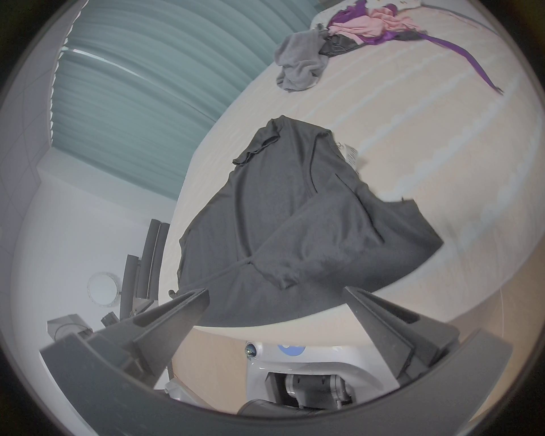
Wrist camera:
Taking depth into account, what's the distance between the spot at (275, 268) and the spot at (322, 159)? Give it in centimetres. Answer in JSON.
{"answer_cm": 16.0}
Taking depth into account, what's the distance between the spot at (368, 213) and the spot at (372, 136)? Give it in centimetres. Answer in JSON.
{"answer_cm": 11.0}
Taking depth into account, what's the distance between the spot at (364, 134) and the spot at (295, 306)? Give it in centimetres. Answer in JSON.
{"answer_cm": 23.5}
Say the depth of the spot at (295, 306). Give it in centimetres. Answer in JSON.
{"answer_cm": 15.2}
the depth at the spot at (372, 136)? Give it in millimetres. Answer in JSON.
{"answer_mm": 153}
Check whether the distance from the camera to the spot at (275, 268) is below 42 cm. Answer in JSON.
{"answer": true}
